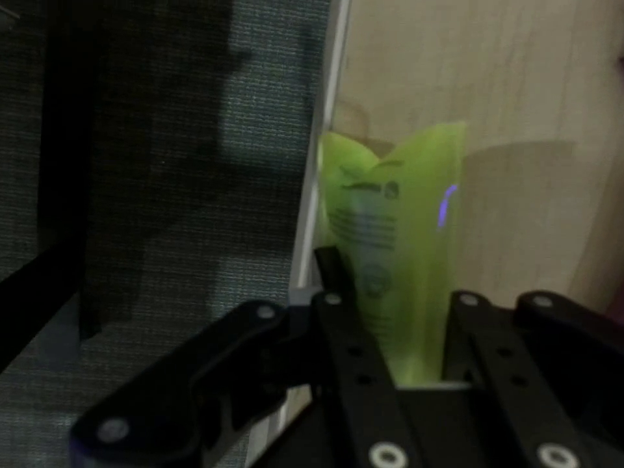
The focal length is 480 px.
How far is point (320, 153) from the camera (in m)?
0.160
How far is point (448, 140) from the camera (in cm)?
14.1
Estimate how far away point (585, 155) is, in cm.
17.5
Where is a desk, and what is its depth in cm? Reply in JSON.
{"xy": [504, 77], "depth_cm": 16.7}
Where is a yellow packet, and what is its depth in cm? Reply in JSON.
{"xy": [403, 247], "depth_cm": 13.0}
